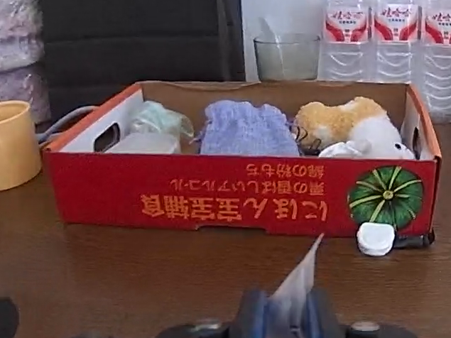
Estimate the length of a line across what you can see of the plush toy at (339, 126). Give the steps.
Physical size: about 10.3 cm
Edge pixels: (297, 125), (396, 128)
Size in pixels = sqrt((396 - 297)^2 + (128 - 125)^2) = 99 px
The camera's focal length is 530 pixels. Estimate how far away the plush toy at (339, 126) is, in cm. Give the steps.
Distance = focal length * physical size / size in pixels = 530 * 10.3 / 99 = 55.1 cm
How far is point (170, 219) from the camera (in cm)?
43.9
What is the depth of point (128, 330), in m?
0.326
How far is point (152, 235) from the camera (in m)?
0.436
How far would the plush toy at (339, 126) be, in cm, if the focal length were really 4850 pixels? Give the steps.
Distance = focal length * physical size / size in pixels = 4850 * 10.3 / 99 = 504.6 cm
